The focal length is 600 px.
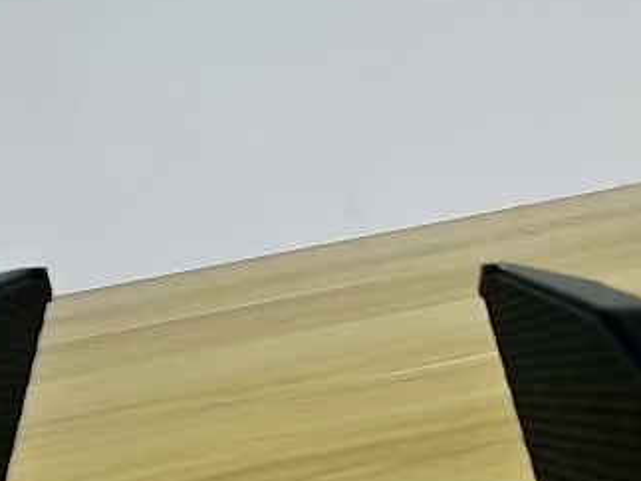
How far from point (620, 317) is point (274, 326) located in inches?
18.73

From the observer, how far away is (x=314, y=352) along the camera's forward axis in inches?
17.89

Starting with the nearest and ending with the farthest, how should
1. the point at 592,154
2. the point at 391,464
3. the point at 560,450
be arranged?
1. the point at 560,450
2. the point at 391,464
3. the point at 592,154

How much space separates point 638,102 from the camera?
792 millimetres

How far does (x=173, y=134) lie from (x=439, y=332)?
36.6cm

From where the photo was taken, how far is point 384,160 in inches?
28.58

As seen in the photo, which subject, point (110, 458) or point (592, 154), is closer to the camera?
point (110, 458)

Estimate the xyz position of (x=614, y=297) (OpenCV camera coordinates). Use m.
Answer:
(0.035, 0.007, 0.080)

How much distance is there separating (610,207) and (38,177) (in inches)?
25.09

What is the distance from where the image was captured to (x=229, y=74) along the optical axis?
2.167ft

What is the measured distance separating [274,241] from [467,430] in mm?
409

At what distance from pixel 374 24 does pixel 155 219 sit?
0.325 meters

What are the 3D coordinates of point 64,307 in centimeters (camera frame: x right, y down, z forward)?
(-28.7, 7.5, 63.6)

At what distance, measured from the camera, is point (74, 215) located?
649 mm

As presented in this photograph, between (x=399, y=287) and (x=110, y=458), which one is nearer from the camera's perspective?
(x=110, y=458)

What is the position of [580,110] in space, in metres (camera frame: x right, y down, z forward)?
(0.296, -0.151, 0.776)

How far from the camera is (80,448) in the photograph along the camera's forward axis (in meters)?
0.347

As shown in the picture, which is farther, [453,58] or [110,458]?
[453,58]

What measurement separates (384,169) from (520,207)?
0.584 feet

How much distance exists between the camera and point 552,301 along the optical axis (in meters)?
0.082

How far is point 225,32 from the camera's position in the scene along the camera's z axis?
65.1cm

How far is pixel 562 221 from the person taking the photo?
71.4cm

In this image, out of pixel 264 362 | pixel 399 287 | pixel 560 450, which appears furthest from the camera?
pixel 399 287
